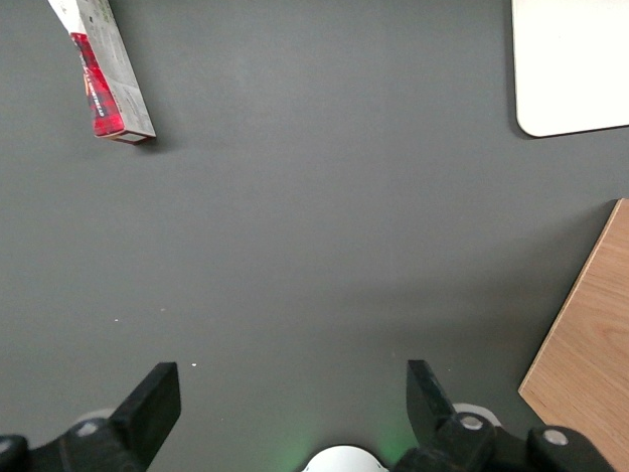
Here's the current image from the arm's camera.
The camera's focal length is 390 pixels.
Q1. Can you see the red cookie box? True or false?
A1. true

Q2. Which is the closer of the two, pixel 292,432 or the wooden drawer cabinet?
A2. wooden drawer cabinet

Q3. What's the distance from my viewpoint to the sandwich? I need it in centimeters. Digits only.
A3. can't see any sandwich

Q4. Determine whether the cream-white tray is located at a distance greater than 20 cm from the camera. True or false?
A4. true

